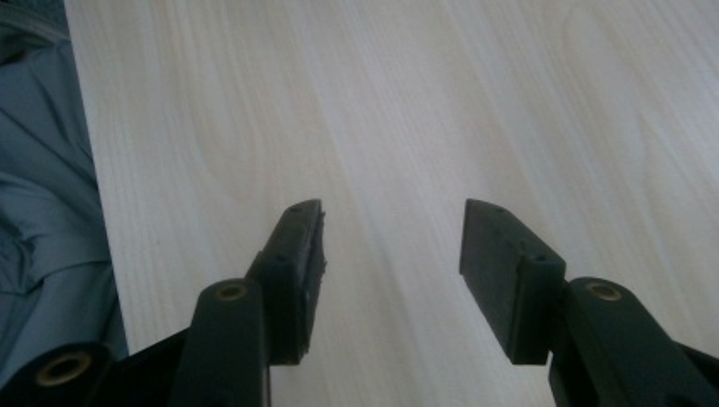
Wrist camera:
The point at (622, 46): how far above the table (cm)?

0cm

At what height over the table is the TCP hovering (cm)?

5cm

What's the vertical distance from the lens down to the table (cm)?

16cm

